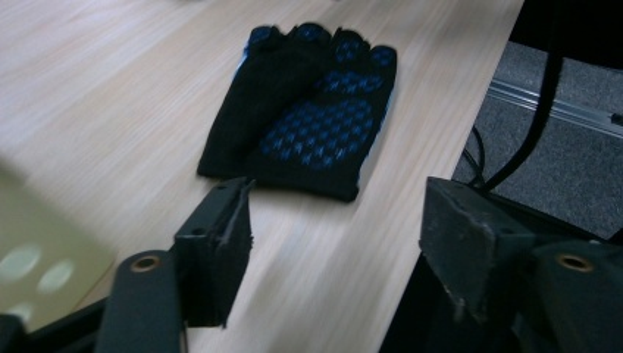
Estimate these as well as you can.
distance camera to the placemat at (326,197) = No placemat in view
